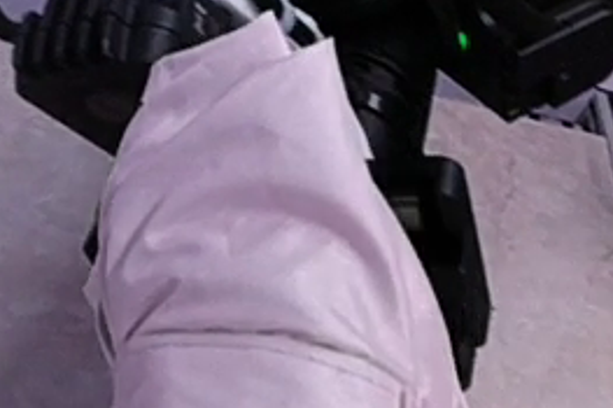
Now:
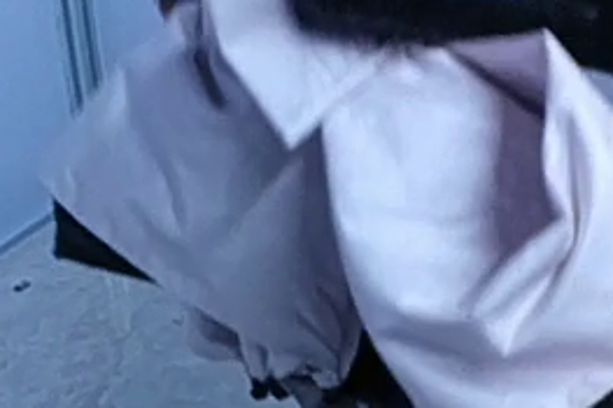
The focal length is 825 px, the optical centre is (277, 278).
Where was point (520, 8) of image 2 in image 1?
moved
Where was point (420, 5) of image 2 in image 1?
moved
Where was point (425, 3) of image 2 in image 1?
moved
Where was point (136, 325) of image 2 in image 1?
out of view
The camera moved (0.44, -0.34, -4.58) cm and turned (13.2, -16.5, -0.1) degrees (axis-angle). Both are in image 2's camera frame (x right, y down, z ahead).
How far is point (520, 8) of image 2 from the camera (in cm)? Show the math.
Same point in image 1: it moved, so can't triangulate
Depth ~ 13.1 cm
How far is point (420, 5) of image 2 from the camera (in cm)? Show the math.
Same point in image 1: it moved, so can't triangulate
Depth ~ 12.1 cm
